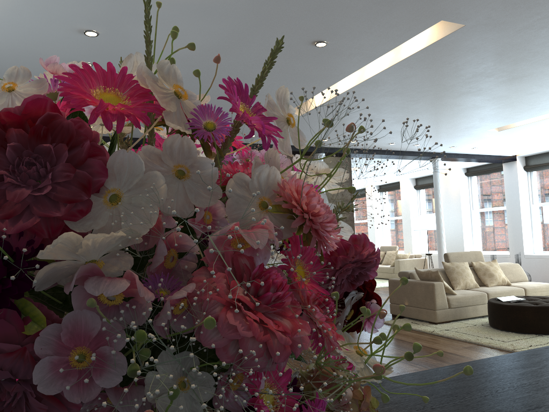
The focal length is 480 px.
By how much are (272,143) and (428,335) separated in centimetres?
425

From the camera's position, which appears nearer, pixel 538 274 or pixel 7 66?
pixel 7 66

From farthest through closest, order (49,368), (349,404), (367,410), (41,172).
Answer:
(367,410) → (349,404) → (41,172) → (49,368)

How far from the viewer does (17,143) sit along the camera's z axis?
31 cm

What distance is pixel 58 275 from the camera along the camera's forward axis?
301 millimetres

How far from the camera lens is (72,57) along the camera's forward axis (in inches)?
170

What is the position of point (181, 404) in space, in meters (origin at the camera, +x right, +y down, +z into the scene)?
(-0.06, 0.13, 0.31)

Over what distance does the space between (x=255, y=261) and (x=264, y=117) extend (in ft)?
0.46

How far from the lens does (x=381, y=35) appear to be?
13.5 ft

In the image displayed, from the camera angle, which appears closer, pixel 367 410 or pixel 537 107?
pixel 367 410

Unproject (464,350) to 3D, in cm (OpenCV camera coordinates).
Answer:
(204, 155, 512)

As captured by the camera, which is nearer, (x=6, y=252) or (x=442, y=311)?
(x=6, y=252)

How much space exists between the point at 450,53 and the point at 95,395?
4947 mm

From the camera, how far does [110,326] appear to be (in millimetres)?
296

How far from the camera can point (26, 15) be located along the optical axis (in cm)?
351

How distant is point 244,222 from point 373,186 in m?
16.4

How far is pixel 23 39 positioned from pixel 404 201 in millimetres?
12656

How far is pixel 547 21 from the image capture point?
3.99 m

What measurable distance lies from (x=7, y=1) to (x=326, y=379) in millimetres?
3766

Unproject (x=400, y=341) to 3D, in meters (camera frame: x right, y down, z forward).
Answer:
(1.49, 1.61, 5.64)

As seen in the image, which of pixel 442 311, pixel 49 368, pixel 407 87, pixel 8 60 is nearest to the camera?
pixel 49 368

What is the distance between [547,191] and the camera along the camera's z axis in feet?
36.0

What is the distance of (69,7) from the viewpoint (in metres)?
3.42
